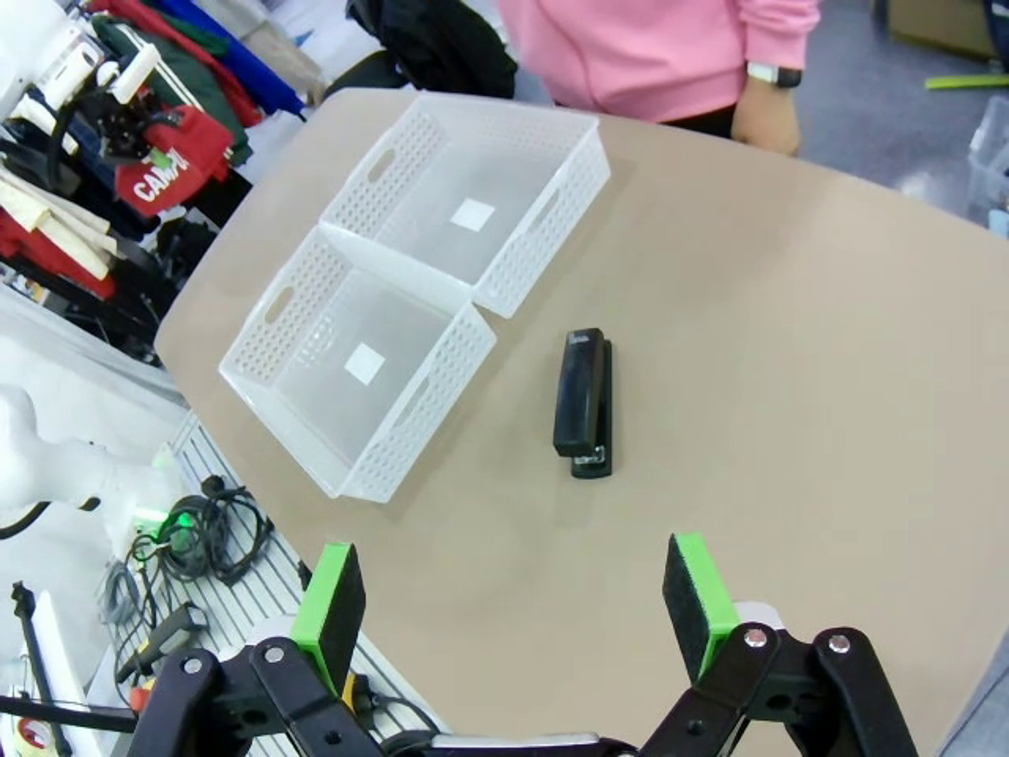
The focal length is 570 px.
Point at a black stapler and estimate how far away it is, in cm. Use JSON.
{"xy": [584, 425], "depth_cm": 41.1}
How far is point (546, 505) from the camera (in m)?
0.459
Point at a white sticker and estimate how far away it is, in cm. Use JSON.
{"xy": [475, 213], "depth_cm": 63.1}
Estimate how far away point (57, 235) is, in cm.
137.5
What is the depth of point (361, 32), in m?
3.445
